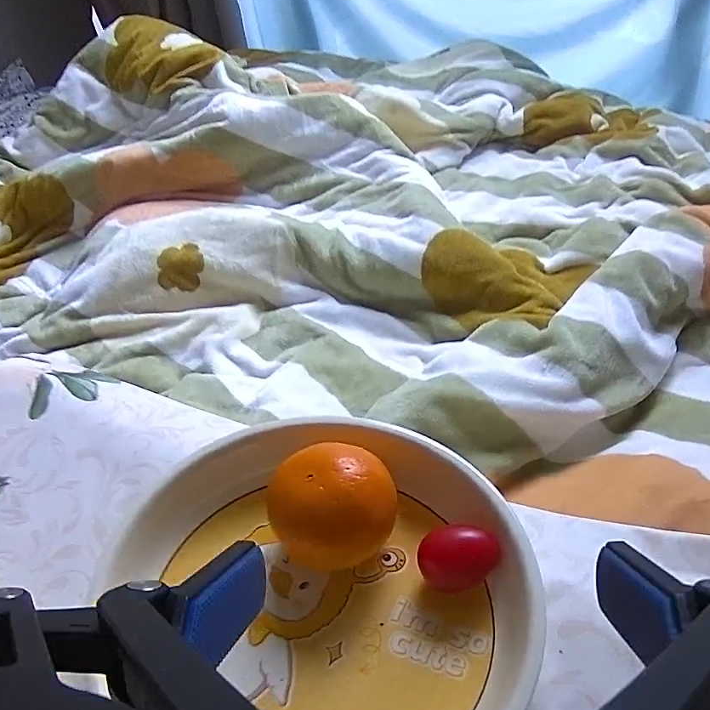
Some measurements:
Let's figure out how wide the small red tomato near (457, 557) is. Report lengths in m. Somewhere near 0.036m.
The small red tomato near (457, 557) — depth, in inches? Around 10.4in.
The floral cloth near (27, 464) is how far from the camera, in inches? Looks like 13.4in.
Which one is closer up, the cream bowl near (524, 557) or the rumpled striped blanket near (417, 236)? The cream bowl is nearer.
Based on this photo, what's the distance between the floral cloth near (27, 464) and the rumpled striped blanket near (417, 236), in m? 0.478m or so.
